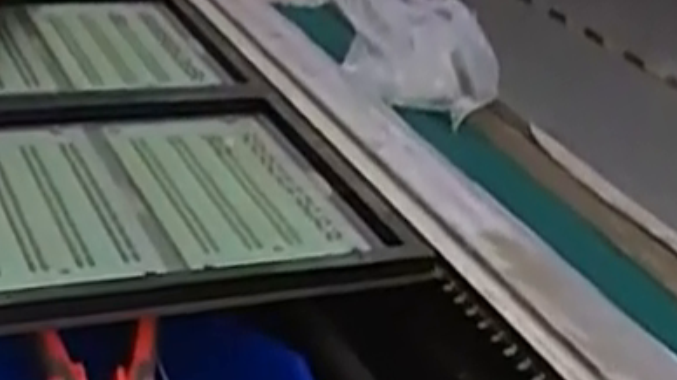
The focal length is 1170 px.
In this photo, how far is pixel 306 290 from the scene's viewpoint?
1.613 feet

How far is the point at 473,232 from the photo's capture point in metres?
0.53

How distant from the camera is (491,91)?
859mm

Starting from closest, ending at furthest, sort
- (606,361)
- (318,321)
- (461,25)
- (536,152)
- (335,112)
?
(606,361) < (318,321) < (335,112) < (536,152) < (461,25)

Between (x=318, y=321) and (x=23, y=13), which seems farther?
(x=23, y=13)

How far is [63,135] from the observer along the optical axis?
57.6cm

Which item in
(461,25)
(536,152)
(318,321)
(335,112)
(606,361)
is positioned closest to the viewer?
(606,361)

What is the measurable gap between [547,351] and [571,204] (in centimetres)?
30.8

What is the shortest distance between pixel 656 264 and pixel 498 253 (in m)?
0.20

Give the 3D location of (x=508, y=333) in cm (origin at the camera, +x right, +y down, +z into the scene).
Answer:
(6.9, 5.9, 48.7)

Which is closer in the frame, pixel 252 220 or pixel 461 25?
pixel 252 220

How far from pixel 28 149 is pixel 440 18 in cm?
42.4

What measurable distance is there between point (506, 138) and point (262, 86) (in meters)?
0.22

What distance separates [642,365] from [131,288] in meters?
0.20

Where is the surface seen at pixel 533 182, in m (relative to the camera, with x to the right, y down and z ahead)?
(0.129, -0.005, 0.790)

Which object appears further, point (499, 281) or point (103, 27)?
point (103, 27)

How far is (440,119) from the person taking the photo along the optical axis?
0.85 metres

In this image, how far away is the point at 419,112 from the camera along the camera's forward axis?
33.20 inches

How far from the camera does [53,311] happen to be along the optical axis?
0.44 m

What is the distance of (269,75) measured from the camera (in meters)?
0.67

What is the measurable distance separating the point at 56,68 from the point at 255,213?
0.16m

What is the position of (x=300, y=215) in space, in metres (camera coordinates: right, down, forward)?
(-0.018, 0.012, 0.555)

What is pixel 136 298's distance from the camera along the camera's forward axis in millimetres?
453
